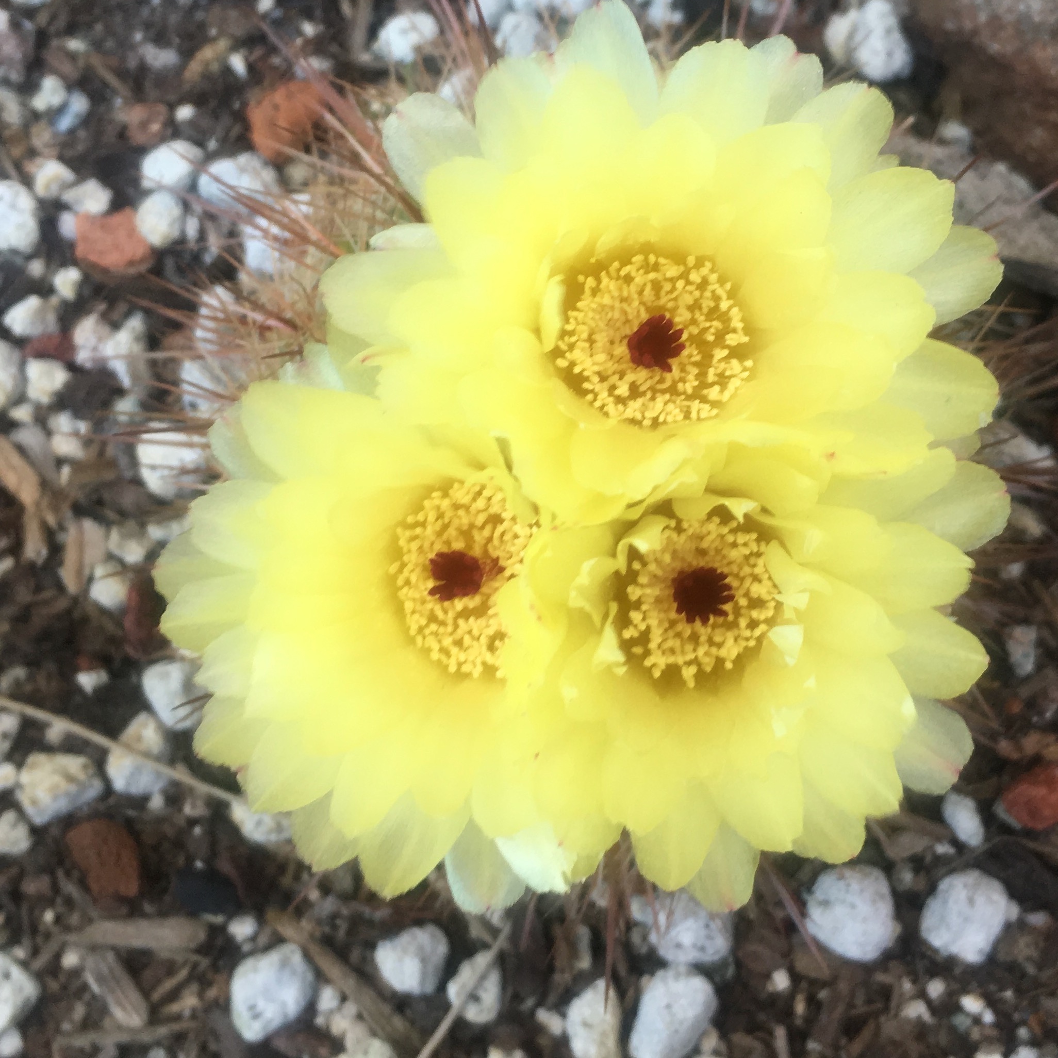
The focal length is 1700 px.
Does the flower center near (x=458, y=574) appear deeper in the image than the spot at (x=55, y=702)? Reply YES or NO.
NO

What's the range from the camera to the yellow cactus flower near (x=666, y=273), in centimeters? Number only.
14.4

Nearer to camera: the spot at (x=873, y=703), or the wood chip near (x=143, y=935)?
spot at (x=873, y=703)

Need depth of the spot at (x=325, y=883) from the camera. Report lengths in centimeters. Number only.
19.5

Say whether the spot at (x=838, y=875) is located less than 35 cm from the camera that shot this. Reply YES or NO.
YES

